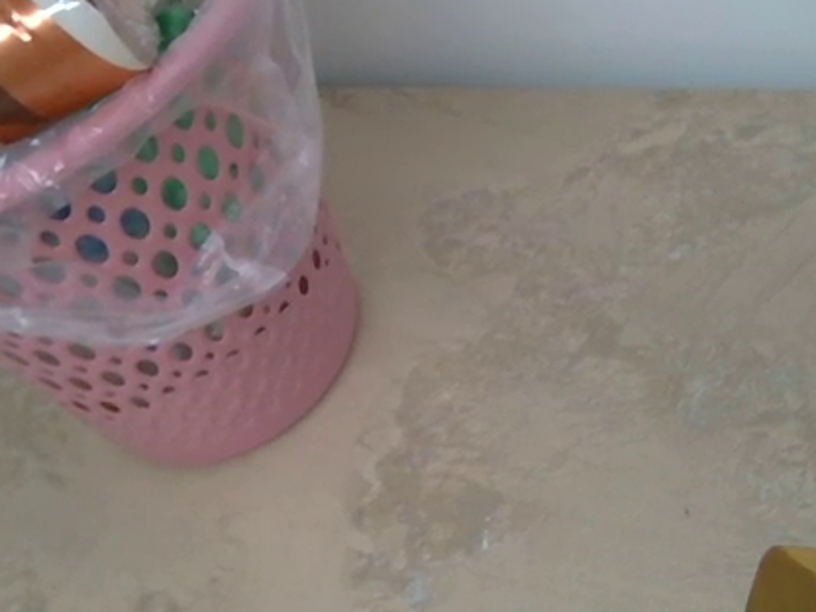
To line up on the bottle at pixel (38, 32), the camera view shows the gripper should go up.
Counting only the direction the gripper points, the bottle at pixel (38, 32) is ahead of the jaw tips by 195 mm.
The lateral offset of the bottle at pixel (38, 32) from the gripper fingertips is 108 mm left.
